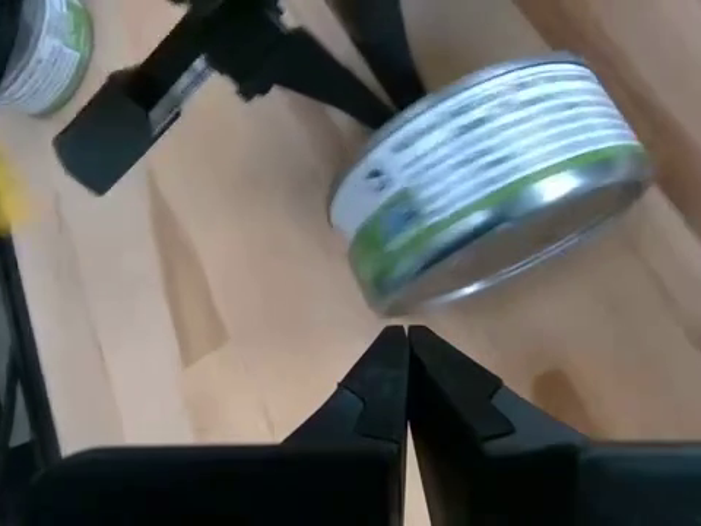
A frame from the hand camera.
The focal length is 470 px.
* **viewer distance to the surface at column 568, row 332:** 0.161 metres
* **sensor-to-surface at column 526, row 390 distance:** 0.165 metres
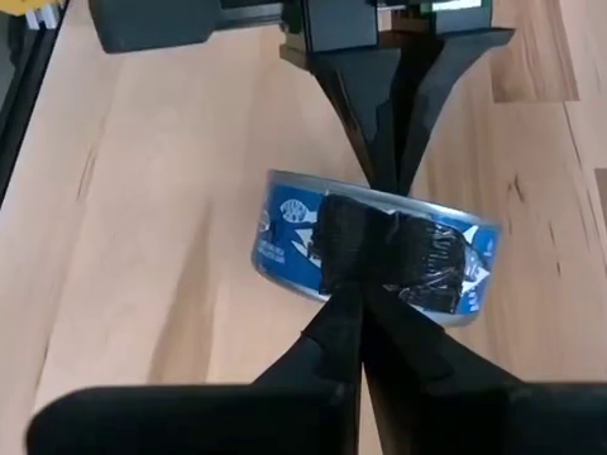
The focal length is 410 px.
* **viewer distance to the surface at column 108, row 320:** 0.205 metres
* **sensor-to-surface at column 38, row 28 distance:** 0.286 metres
